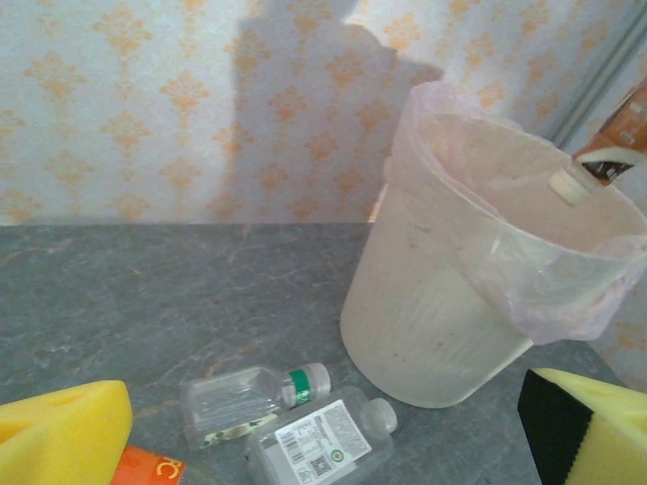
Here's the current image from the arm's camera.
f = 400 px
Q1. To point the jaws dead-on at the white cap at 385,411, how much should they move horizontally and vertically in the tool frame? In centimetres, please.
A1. Move the gripper 7.1 centimetres to the right and 29.4 centimetres down.

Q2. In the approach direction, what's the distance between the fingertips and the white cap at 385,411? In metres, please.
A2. 0.251 metres forward.

